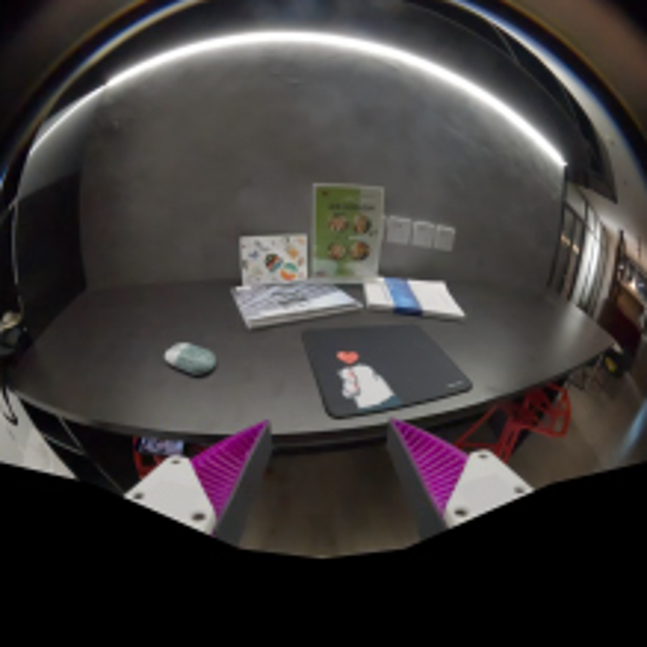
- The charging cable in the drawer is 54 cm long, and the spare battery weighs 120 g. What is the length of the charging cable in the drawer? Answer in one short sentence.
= The charging cable is 54 cm long.
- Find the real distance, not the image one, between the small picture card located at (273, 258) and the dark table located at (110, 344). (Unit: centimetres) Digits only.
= 52.9
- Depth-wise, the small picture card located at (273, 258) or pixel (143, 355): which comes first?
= pixel (143, 355)
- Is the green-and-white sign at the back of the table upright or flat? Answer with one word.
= Upright
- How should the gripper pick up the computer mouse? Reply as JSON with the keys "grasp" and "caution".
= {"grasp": "close the jaws gently on its two long sides", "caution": "avoid pressing down on the buttons"}
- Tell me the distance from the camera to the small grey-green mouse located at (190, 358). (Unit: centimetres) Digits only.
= 40.5
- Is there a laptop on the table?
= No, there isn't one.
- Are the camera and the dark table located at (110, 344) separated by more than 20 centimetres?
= yes
